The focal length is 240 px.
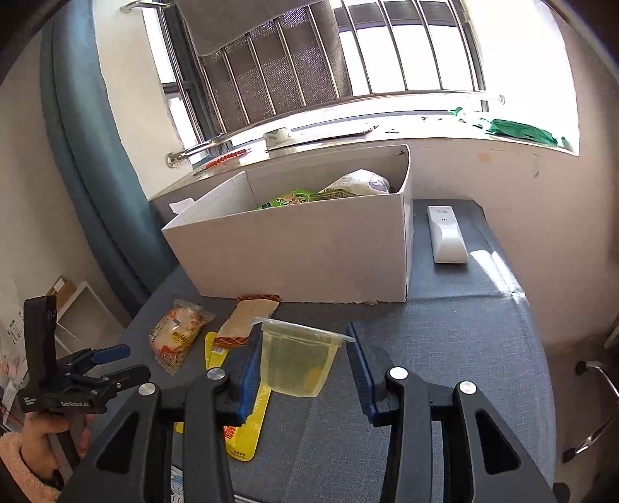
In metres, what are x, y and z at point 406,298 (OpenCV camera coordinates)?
(0.106, 0.032, 0.232)

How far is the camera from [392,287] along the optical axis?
8.76 inches

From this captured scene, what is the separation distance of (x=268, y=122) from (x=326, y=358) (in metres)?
0.95

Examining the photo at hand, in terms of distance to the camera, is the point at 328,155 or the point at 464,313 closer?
the point at 464,313

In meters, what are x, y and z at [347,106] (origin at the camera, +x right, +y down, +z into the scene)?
(0.160, -0.607, 0.743)

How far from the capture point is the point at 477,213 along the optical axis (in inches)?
12.82

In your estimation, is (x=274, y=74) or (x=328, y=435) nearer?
(x=328, y=435)

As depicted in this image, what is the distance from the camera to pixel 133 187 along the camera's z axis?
546 mm

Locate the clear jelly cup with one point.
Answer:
[300,362]

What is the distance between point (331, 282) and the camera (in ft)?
0.78

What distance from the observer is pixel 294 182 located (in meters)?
0.39

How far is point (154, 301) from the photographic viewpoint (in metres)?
0.37

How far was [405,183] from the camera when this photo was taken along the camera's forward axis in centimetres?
17.8

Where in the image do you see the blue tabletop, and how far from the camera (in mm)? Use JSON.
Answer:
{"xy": [445, 348], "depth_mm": 176}

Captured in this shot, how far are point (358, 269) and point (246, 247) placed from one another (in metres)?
0.11

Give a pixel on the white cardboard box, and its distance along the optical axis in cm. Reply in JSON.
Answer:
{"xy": [310, 247], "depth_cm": 21.8}

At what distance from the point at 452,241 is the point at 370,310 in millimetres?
135

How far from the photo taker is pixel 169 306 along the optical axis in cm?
34.0

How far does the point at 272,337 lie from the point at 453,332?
178mm

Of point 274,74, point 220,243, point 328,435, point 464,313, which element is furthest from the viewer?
point 274,74
